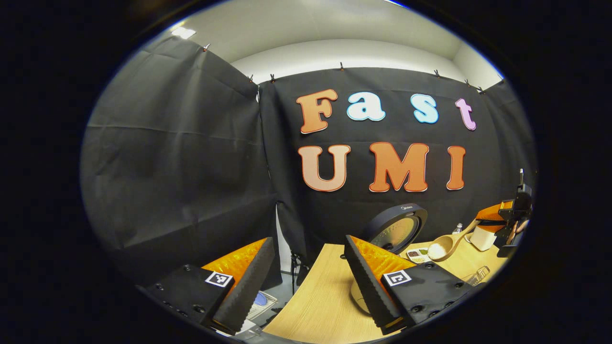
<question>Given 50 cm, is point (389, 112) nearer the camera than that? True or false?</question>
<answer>false</answer>
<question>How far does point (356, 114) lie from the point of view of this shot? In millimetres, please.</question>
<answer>approximately 838 mm</answer>
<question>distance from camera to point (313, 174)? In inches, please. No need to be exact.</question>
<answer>approximately 38 in</answer>
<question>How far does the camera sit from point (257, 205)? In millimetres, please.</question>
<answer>approximately 866 mm</answer>
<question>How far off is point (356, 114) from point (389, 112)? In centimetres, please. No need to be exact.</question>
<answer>approximately 21 cm</answer>
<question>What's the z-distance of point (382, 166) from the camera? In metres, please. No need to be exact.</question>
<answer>approximately 0.80 m</answer>
